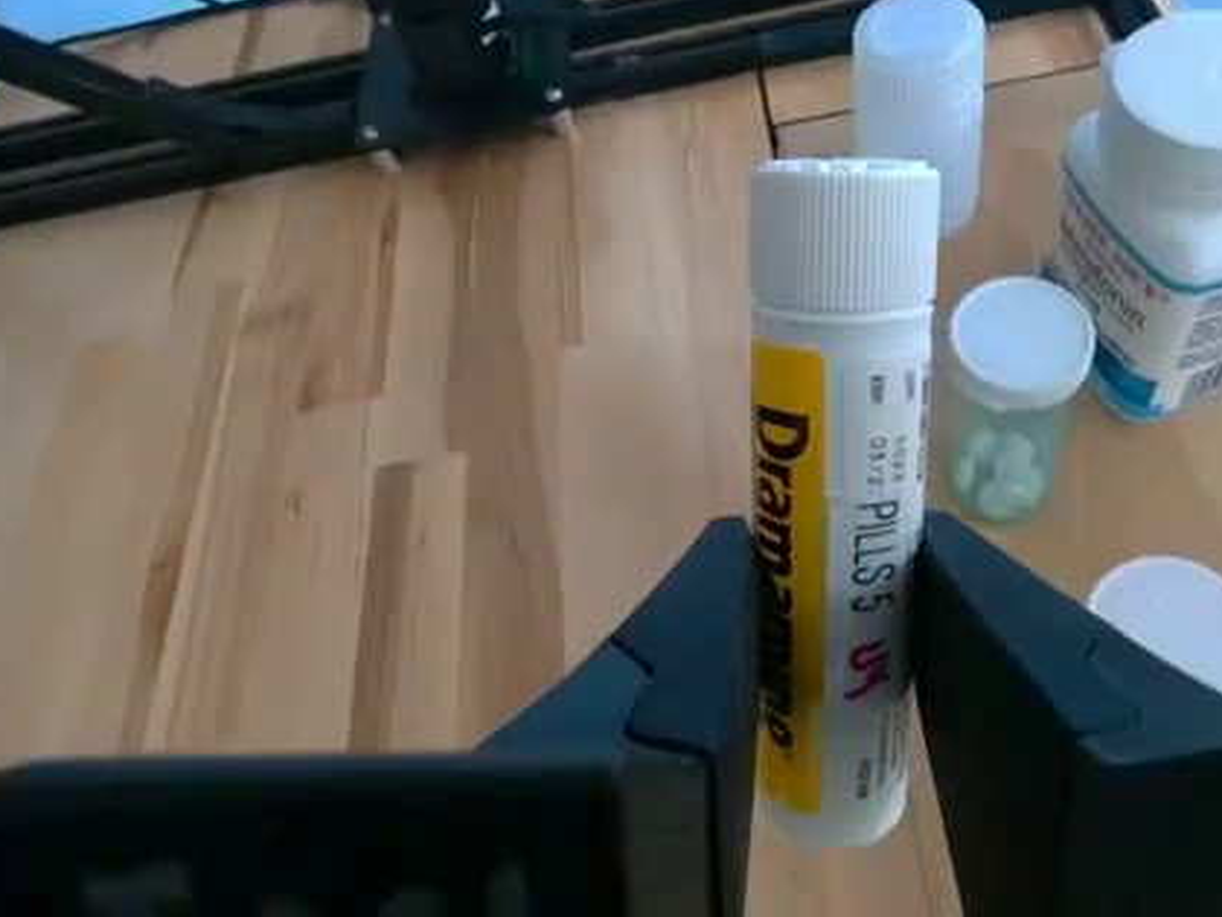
Operator: How wide is the yellow-labelled tube where the fingers would close on it?
Robot: ~17 mm.
Operator: Guess how far the yellow-labelled tube is from the lens.
Robot: ~94 mm.
